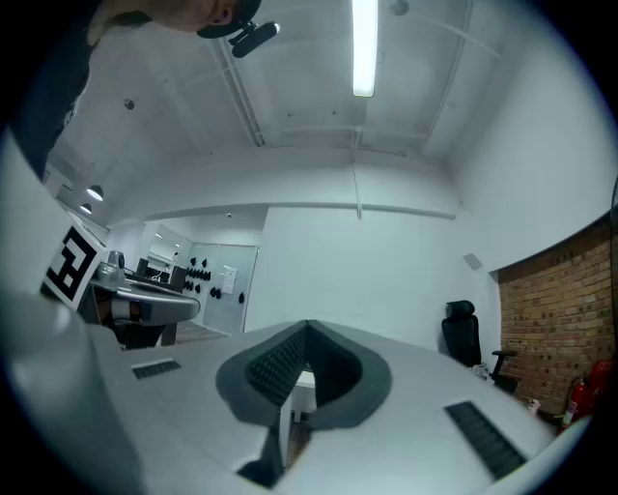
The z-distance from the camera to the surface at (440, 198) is 1.41 m.
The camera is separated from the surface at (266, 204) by 1.61 m.
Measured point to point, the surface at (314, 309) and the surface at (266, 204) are 1.24 m apart.
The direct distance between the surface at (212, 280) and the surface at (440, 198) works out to 4.55 m.
